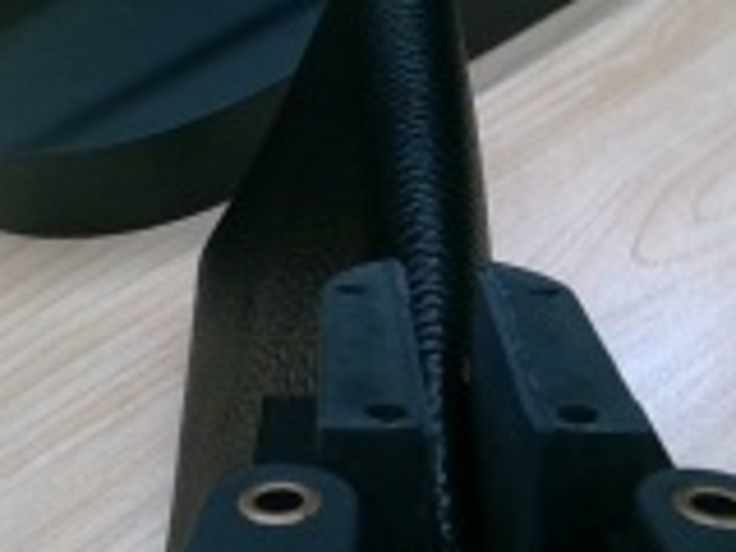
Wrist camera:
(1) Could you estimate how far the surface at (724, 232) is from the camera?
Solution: Maybe 25.0 cm.
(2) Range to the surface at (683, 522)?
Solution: About 7.1 cm from the camera.
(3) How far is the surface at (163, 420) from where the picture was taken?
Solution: I'd say 22.9 cm.
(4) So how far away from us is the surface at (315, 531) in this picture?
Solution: 6.8 cm, roughly.
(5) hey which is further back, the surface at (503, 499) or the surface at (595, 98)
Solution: The surface at (595, 98) is farther.
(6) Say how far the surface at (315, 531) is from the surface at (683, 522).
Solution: Somewhere around 2.6 cm.
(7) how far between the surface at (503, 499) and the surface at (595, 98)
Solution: About 22.3 cm, straight-line.
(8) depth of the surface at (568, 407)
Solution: Close to 8.2 cm.
